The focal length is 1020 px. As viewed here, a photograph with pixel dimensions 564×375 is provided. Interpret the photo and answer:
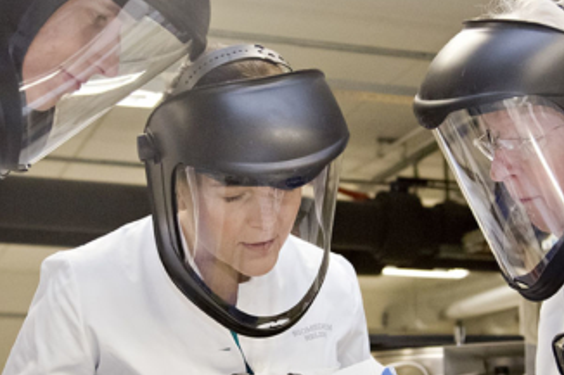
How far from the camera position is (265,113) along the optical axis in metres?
1.38

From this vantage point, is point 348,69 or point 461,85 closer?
point 461,85

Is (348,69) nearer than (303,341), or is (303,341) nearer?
(303,341)

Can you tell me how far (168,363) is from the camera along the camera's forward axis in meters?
1.56

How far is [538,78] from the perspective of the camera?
1.34m

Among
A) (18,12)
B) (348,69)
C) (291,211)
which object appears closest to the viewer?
(18,12)

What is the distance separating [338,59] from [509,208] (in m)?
3.74

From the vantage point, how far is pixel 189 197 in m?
1.46

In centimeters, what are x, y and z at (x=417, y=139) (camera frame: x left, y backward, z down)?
(-85, -642, -30)

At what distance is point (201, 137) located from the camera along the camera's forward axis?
139 centimetres

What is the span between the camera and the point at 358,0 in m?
4.48

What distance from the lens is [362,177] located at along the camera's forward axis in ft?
23.7

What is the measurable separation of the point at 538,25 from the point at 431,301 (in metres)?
9.17

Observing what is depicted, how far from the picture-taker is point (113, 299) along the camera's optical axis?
1.59 metres

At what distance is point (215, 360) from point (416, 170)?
5384 mm

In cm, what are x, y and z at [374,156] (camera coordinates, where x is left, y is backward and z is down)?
(-61, -680, -20)

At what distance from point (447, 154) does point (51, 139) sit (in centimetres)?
59

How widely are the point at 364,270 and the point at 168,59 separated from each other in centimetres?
490

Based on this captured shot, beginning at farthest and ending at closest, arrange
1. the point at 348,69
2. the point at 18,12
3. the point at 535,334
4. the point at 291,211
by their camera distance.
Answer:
the point at 348,69 → the point at 535,334 → the point at 291,211 → the point at 18,12

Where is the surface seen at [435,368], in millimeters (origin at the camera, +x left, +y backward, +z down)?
(-689, -4554, 817)

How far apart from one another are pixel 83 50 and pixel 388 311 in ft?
33.2

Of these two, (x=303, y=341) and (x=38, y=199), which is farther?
(x=38, y=199)

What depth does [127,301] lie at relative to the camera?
1595mm
